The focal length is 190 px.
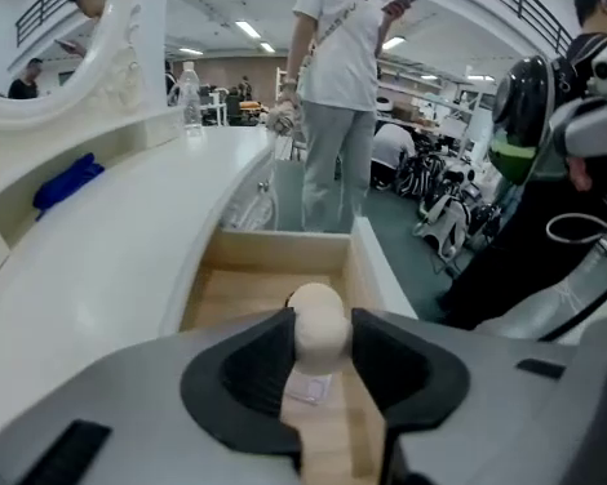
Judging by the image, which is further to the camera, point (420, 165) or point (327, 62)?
point (420, 165)

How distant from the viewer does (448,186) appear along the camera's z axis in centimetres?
144.8

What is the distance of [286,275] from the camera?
33.3 cm

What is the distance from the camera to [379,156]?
188.2 centimetres

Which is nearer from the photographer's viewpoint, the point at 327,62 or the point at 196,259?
the point at 196,259

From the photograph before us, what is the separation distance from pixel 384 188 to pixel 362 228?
2.095 metres

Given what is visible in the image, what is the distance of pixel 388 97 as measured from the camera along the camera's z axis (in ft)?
6.759

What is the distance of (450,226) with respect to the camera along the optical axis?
3.814 feet

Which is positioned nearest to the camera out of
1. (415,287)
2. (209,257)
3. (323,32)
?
(209,257)

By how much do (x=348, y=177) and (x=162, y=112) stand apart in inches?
34.96

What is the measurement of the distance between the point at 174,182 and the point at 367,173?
949 mm

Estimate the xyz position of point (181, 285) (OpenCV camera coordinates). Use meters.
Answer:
(-0.103, 0.038, 0.153)

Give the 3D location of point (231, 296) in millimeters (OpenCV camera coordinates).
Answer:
(-111, 85, 298)

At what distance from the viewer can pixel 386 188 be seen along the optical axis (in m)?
2.097

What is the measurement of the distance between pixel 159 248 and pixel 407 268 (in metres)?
1.347

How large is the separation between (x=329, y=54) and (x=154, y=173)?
2.470 ft

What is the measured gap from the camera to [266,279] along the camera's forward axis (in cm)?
32.6

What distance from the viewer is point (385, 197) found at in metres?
1.940

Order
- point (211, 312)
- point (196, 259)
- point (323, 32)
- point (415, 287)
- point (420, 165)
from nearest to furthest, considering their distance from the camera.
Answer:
point (196, 259)
point (211, 312)
point (323, 32)
point (415, 287)
point (420, 165)

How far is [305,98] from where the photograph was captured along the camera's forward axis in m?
0.675

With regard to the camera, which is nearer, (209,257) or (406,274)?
(209,257)

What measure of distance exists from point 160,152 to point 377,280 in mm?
522

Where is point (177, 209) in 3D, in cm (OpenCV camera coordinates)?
(-15.8, -3.7, 22.3)
